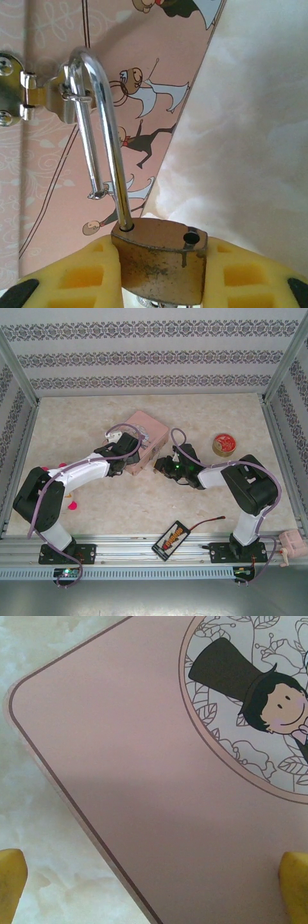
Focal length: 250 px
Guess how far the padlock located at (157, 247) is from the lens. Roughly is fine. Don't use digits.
eight centimetres

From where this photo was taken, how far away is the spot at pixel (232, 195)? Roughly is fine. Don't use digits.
ten centimetres

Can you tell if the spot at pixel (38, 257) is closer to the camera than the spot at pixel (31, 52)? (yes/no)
no

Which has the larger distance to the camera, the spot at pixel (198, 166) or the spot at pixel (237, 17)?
the spot at pixel (198, 166)

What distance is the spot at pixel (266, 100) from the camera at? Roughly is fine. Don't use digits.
nine centimetres

